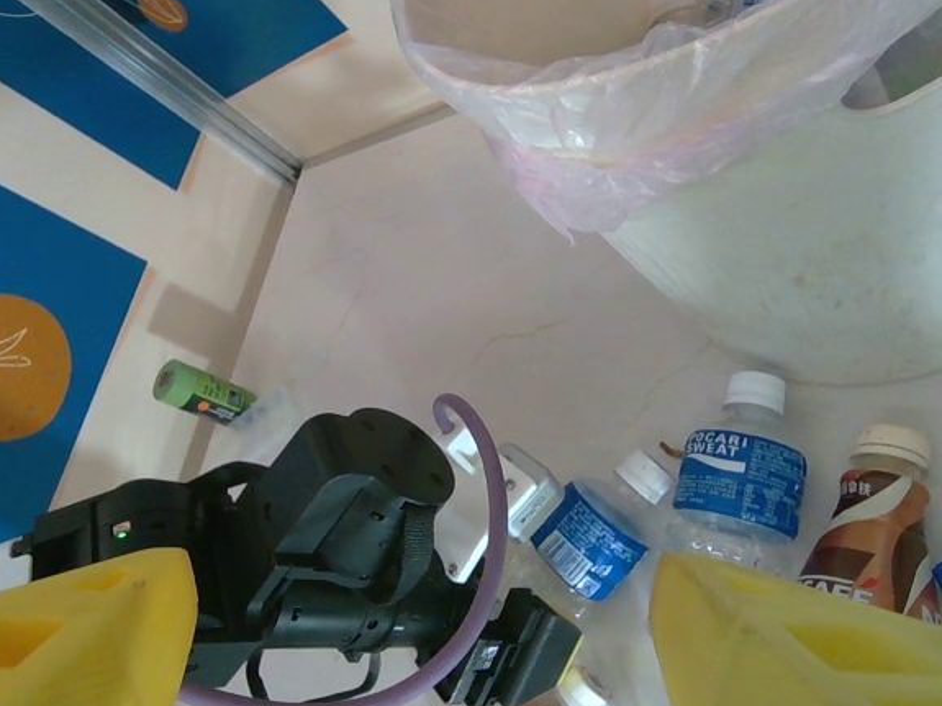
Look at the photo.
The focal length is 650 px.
gripper-frame offset to the crumpled translucent liner near (615, 140)? Report lengths in m. Answer in JSON. Use signs: + is left and up and forward.
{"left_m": -0.060, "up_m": 0.042, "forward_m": 0.140}
is the brown coffee bottle near (877, 516) on the gripper's right side
Answer in JSON.
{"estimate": true}
Along the gripper's pointing direction, would the brown coffee bottle near (877, 516) lie beyond a 0.08 m advance? Answer in JSON.
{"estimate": true}
If the gripper were to line up with the Pocari Sweat bottle near (738, 475), would it shift left or right? Answer in JSON.
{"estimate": "right"}
